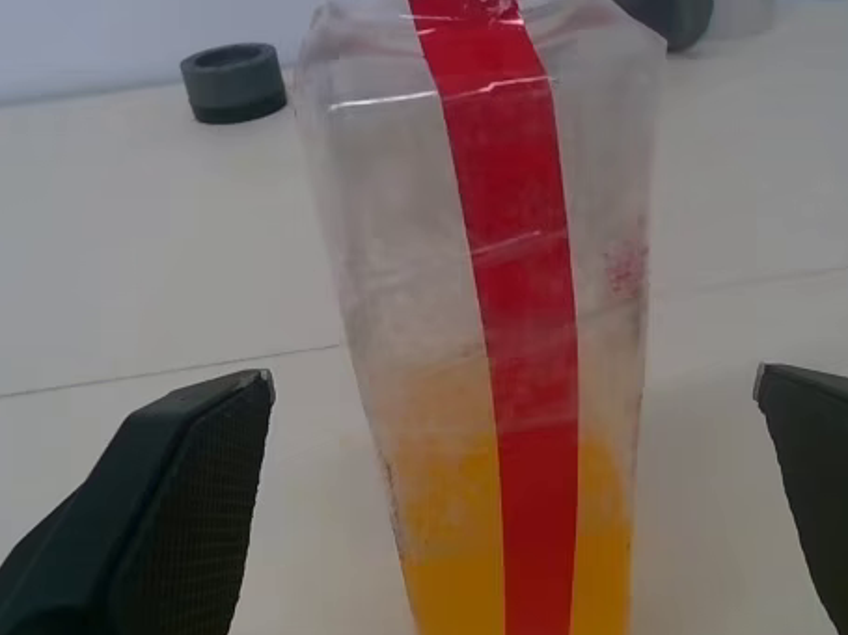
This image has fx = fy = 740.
Horizontally, relative to the red label strip, is the cap near (232, 81) left or right in the picture?
1) left
2) right
1) left

Can you confirm whether the cap near (232, 81) is narrower than 0.1 metres?
1) Yes
2) No
1) Yes

which direction in depth does the red label strip travel to get to the cap near (232, 81): farther from the camera or closer to it?
1) farther
2) closer
1) farther

